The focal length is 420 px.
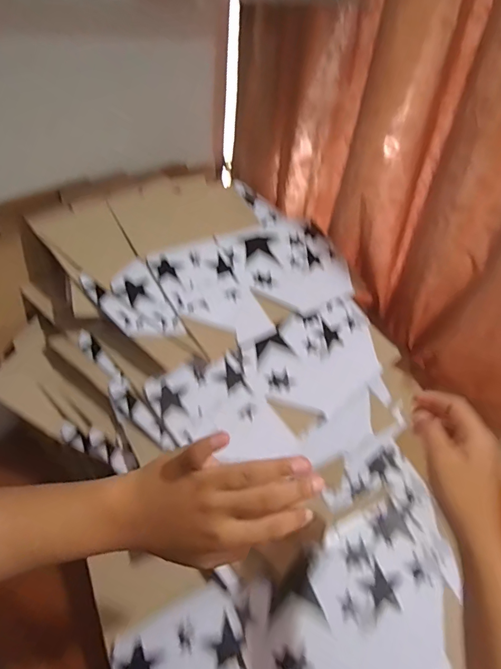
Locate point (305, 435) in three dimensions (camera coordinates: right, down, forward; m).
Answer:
(0.083, 0.149, 0.664)

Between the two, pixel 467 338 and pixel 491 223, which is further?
pixel 467 338

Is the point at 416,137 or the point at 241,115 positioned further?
the point at 241,115

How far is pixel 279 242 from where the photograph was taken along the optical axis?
2.660 ft

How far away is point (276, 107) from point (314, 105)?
92 mm

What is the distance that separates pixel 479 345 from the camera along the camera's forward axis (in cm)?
79.0

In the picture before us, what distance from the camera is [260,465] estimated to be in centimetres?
31.0

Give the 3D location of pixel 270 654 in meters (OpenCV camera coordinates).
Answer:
(0.023, 0.370, 0.541)

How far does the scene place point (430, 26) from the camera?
1.807ft

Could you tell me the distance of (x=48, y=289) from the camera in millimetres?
655

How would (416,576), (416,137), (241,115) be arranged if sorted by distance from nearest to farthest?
(416,576) → (416,137) → (241,115)

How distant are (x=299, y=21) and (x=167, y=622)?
909 millimetres

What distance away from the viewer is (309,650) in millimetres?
551

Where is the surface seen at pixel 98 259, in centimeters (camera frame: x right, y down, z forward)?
(-23.6, -11.9, 63.6)

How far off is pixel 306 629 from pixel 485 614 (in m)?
0.304

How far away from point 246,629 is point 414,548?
25.1 cm

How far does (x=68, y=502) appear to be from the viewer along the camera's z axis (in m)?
0.319

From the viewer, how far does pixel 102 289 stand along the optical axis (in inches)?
24.54

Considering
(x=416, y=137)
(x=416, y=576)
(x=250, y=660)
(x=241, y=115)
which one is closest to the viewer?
(x=250, y=660)

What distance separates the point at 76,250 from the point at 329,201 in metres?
0.532

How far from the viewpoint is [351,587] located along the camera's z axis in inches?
23.10

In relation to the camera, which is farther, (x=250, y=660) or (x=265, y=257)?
(x=265, y=257)

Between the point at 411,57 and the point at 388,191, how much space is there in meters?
0.217
